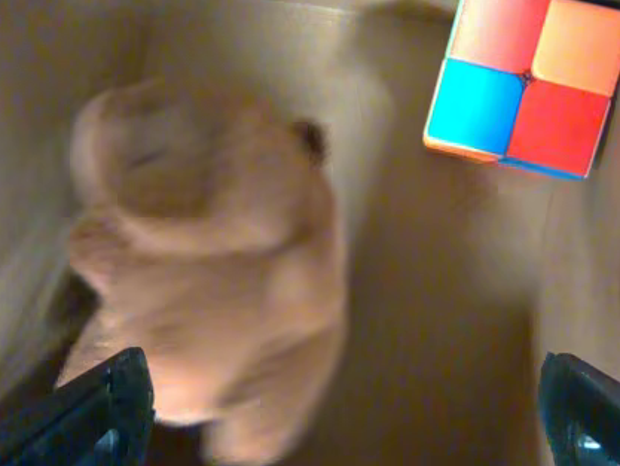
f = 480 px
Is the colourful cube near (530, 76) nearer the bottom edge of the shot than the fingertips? no
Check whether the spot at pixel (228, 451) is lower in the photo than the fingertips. yes
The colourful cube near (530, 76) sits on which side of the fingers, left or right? right
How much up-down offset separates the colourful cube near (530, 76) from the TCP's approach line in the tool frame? up: 0.044 metres
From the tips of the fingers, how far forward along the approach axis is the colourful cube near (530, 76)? 0.074 metres
